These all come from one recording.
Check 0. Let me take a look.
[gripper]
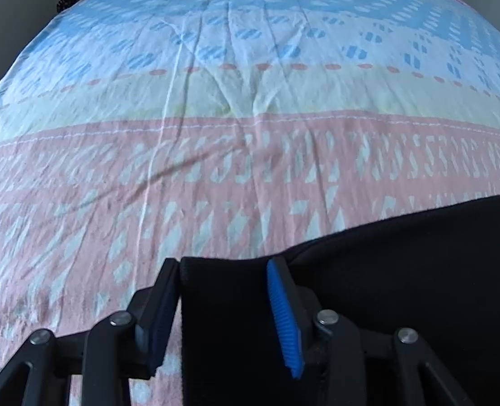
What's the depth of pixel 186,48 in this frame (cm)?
23.5 cm
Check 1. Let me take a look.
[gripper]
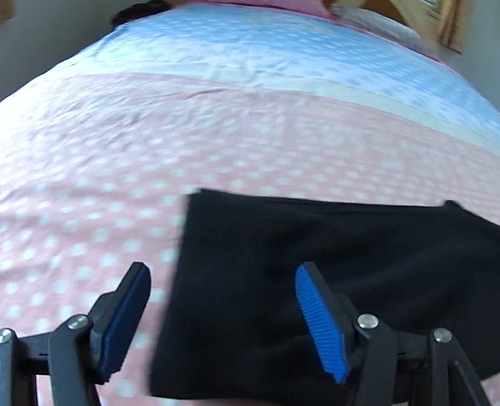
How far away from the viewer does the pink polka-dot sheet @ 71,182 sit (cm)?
18.9 cm
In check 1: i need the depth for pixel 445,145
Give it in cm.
35.2 cm
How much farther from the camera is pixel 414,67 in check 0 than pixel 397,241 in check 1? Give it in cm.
5.2 cm
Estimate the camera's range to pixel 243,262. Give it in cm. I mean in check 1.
14.8 cm
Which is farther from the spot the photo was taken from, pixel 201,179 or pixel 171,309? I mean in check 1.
pixel 201,179
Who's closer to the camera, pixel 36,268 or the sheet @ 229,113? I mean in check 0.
pixel 36,268
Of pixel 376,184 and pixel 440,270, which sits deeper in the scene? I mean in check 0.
pixel 376,184
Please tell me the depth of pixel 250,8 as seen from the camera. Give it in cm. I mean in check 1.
102.6 cm
